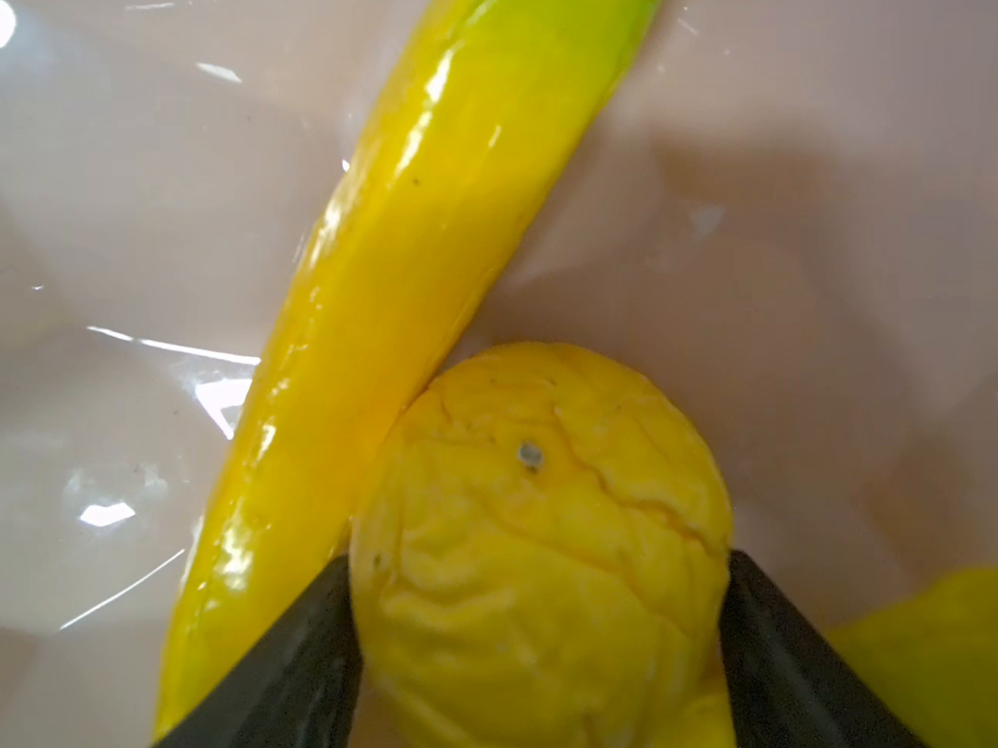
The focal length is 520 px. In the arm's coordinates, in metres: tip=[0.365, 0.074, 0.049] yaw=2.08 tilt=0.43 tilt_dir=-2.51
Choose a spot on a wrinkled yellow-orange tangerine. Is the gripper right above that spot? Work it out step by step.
Wrinkled yellow-orange tangerine: at (534, 559)
Spot straight below the gripper: (546, 598)
Gap right in the image ≈ -0.001 m
Gap up in the image ≈ 0.017 m
Image right, in the arm's axes = (cos(yaw), sin(yaw)) = (cos(2.08), sin(2.08)) = (-0.487, 0.873)
Image up, in the arm's axes = (-sin(yaw), cos(yaw)) = (-0.873, -0.487)
Move = gap right × image right + gap up × image up = -0.001 × (-0.487, 0.873) + 0.017 × (-0.873, -0.487) = (-0.014, -0.009) m
Target = tip + move = (0.365, 0.074) + (-0.014, -0.009) = (0.351, 0.065) m
Length of the move = √((-0.014)² + (-0.009)²) = 0.017 m
Lined up (within 0.02 m)? 0.017 < 0.02, so yes
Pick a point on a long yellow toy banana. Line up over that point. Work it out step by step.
Long yellow toy banana: at (424, 238)
Spot straight below the gripper: (546, 598)
Gap right in the image ≈ -0.019 m
Gap up in the image ≈ 0.061 m
Image right, in the arm's axes = (cos(yaw), sin(yaw)) = (cos(2.08), sin(2.08)) = (-0.487, 0.873)
Image up, in the arm's axes = (-sin(yaw), cos(yaw)) = (-0.873, -0.487)
Move = gap right × image right + gap up × image up = -0.019 × (-0.487, 0.873) + 0.061 × (-0.873, -0.487) = (-0.044, -0.046) m
Target = tip + move = (0.365, 0.074) + (-0.044, -0.046) = (0.321, 0.028) m
Length of the move = √((-0.044)² + (-0.046)²) = 0.064 m
Lined up before the move (within 0.02 m)? 0.064 ≥ 0.02, so no
